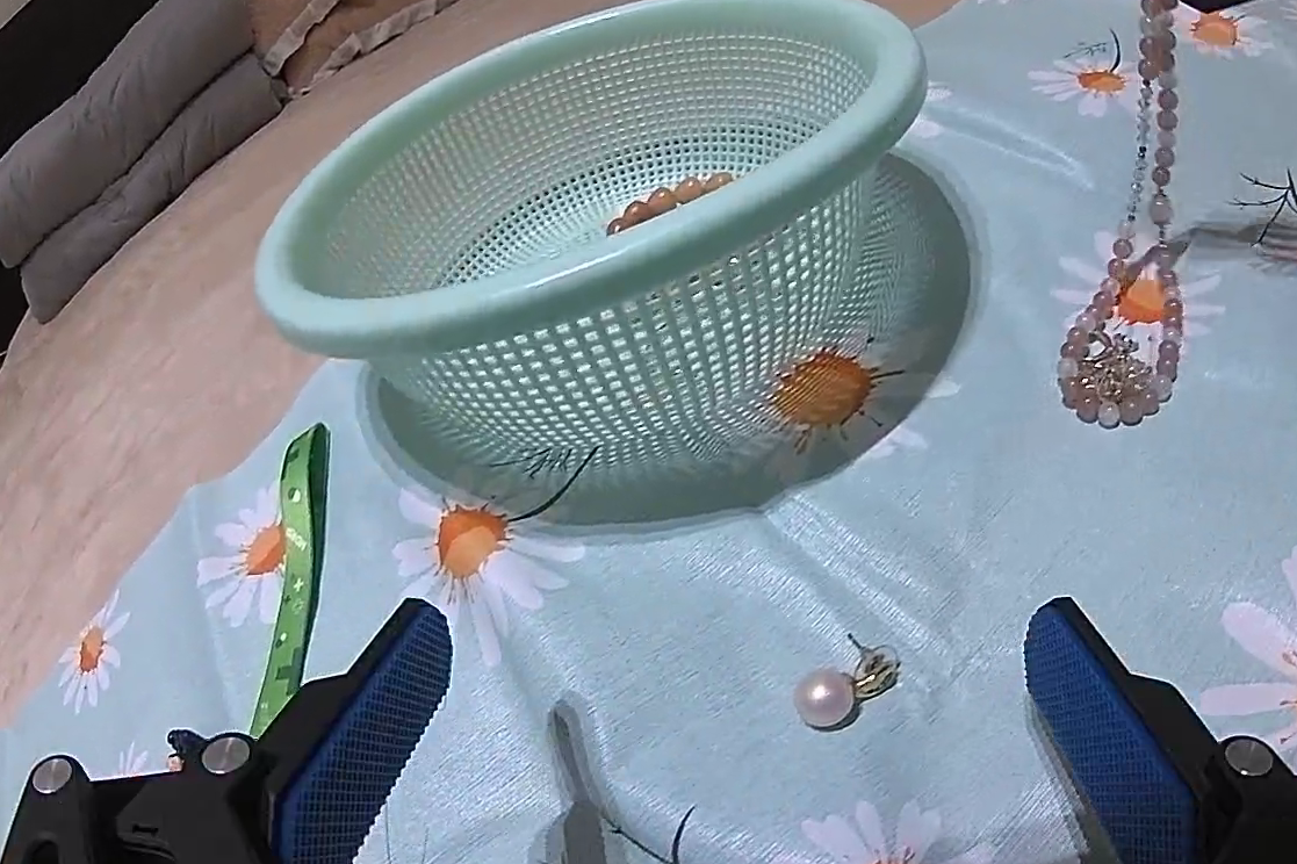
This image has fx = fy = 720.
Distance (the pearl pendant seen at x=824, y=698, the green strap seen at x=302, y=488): 177 mm
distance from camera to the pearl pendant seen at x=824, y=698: 131 mm
